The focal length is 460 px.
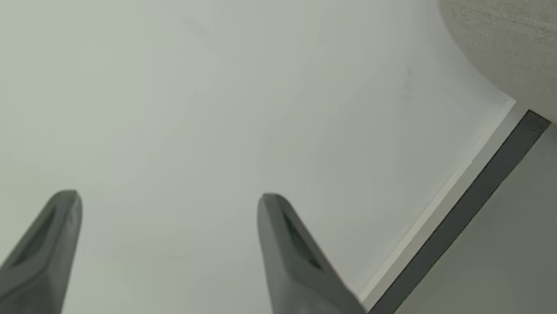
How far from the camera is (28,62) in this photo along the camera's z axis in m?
0.504

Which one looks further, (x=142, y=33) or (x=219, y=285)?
(x=219, y=285)

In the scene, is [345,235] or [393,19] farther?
[345,235]

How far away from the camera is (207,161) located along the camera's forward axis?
0.605 m

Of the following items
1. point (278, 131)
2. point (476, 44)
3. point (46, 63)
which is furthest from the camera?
point (278, 131)

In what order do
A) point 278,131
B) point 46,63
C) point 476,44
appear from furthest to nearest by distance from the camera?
point 278,131
point 46,63
point 476,44

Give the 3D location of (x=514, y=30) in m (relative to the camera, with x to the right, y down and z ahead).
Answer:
(0.151, -0.082, 0.335)

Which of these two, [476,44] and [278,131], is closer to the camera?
[476,44]

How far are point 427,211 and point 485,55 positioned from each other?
1.142 feet

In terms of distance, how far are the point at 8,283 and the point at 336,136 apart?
0.571 meters

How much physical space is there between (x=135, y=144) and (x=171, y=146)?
0.048 m

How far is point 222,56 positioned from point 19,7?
0.247m

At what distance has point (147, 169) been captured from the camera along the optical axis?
0.594m

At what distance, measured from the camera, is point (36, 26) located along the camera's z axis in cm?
48.9

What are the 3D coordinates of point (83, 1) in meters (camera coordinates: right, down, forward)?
(-0.224, -0.182, 0.490)

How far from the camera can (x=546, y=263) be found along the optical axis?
0.595 m

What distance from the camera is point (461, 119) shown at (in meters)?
0.653

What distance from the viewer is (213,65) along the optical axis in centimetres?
55.3

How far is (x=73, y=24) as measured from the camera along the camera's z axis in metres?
0.498

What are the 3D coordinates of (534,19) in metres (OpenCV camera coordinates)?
(0.152, -0.083, 0.312)

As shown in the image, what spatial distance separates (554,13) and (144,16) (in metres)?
0.389

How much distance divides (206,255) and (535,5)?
0.508m

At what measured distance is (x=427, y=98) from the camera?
0.630m
